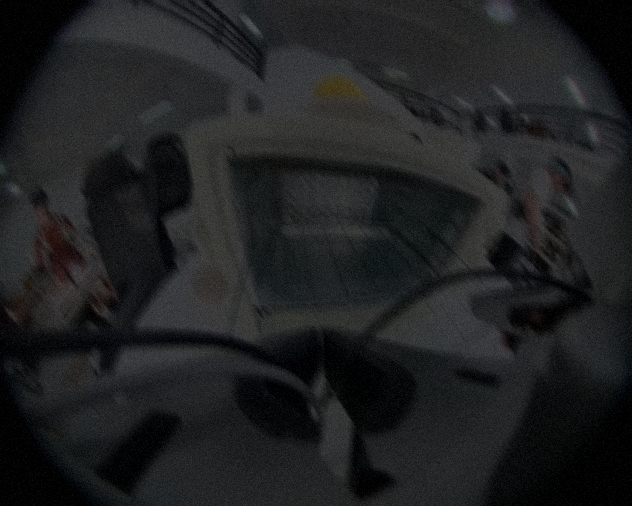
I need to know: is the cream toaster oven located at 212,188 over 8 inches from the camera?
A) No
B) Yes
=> A
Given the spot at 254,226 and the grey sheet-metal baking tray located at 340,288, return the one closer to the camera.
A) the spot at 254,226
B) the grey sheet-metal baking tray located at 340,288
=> A
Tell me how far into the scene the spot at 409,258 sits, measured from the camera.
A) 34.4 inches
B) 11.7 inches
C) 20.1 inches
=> B
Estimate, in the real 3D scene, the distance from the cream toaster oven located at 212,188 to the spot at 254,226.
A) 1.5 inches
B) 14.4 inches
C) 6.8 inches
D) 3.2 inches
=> D
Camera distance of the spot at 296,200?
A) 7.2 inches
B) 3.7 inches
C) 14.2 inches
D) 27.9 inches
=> C
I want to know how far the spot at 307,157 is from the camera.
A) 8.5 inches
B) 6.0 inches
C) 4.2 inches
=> C
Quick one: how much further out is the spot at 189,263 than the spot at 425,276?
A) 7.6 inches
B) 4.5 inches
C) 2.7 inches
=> C
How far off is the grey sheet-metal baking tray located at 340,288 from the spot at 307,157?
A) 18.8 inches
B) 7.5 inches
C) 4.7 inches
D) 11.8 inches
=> B
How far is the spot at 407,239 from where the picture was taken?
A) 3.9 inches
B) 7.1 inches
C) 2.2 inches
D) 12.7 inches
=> D
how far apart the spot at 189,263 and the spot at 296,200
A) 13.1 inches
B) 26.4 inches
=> A
